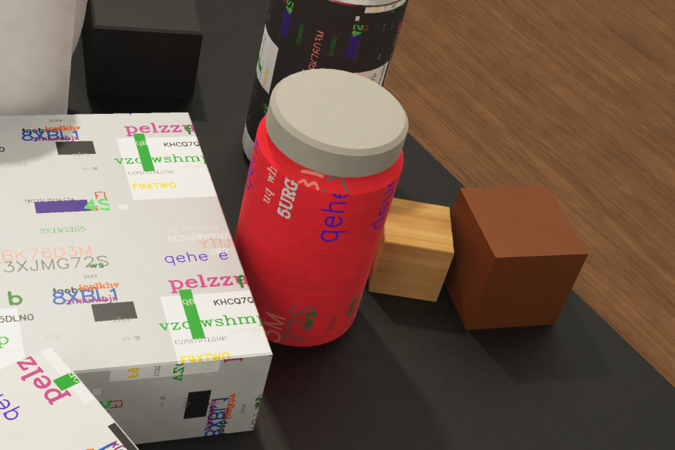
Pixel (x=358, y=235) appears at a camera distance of 0.50 meters.
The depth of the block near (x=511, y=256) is 0.55 meters.
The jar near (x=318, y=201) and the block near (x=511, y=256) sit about 0.11 meters from each other.
